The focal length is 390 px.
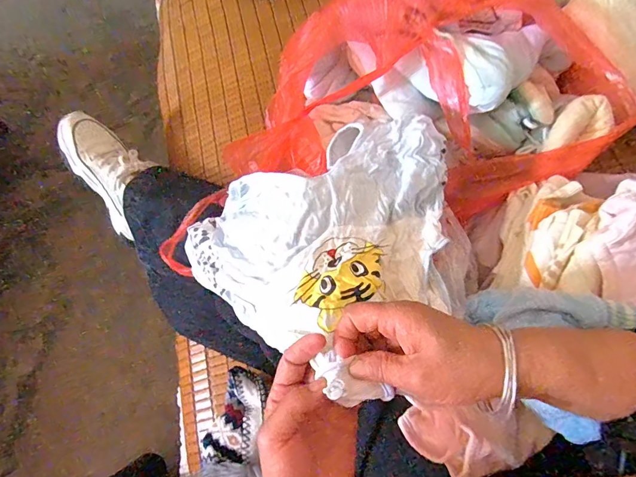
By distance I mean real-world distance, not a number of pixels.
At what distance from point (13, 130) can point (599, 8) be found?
5.230 feet

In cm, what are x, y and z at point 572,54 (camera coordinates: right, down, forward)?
(31.0, -22.6, 50.5)

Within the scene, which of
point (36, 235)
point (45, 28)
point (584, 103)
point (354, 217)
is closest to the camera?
point (354, 217)

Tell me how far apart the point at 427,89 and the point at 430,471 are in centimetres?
41.3

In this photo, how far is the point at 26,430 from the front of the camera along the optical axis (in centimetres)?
97.9

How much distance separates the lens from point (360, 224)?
397 millimetres

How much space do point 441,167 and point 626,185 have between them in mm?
198

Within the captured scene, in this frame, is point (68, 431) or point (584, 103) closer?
point (584, 103)

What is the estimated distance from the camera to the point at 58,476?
999 mm

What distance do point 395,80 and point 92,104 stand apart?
5.192 ft

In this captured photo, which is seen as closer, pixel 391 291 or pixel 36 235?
pixel 391 291

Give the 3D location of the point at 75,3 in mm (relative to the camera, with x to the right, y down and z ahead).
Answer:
(-977, -941, 1504)

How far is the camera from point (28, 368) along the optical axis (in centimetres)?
101.6

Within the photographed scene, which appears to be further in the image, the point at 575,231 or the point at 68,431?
the point at 68,431

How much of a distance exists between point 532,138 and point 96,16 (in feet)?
5.735

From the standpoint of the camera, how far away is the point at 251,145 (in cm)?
51.4

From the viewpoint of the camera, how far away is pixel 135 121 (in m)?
1.665

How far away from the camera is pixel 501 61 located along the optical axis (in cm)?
44.4

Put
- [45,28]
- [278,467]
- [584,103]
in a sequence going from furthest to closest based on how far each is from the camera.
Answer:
[45,28], [584,103], [278,467]

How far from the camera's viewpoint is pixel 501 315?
35.6 cm

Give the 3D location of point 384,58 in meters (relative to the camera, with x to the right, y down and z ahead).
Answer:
(0.081, -0.225, 0.498)

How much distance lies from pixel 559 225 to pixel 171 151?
0.617 m

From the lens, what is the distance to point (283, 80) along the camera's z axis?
50.5 centimetres
